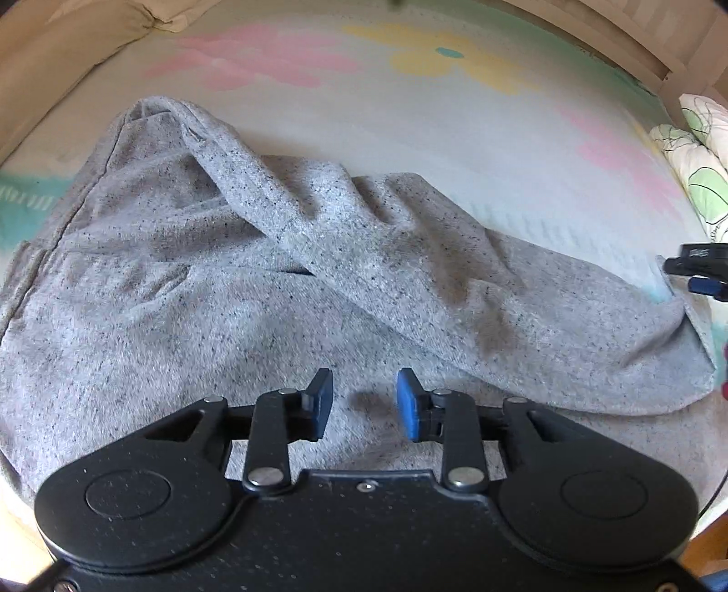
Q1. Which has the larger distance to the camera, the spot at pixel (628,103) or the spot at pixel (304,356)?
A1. spot at pixel (628,103)

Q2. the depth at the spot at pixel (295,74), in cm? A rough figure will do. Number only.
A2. 34

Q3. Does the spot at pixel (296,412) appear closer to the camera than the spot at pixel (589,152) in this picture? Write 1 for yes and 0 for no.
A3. 1

